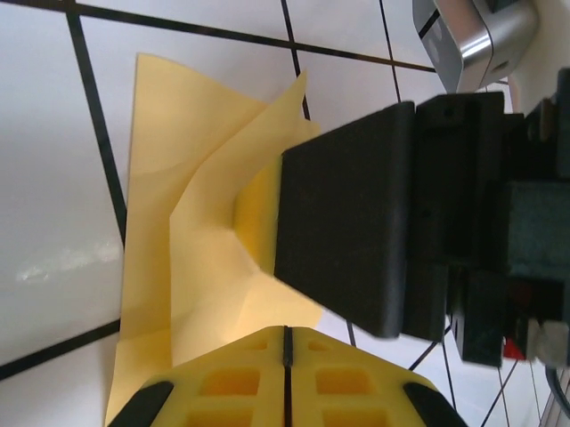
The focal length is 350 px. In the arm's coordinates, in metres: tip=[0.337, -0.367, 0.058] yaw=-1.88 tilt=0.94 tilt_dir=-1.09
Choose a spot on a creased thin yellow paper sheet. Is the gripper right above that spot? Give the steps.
Creased thin yellow paper sheet: pixel (197, 293)
Spot straight below the gripper: (196, 323)
Error right in the picture ≈ 0.000 m
Error up in the picture ≈ 0.011 m
Picture right, in the arm's axes = (cos(yaw), sin(yaw)) = (cos(-1.88), sin(-1.88)) = (-0.304, -0.953)
Picture up, in the arm's axes = (-sin(yaw), cos(yaw)) = (0.953, -0.304)
Move = error right · picture right + error up · picture up = 0.000 · (-0.304, -0.953) + 0.011 · (0.953, -0.304) = (0.010, -0.003) m
Goal = tip + move = (0.337, -0.367) + (0.010, -0.003) = (0.347, -0.370) m
Distance to move = √(0.010² + (-0.003)²) = 0.010 m
Lined up (within 0.02 m)? 0.010 < 0.02, so yes
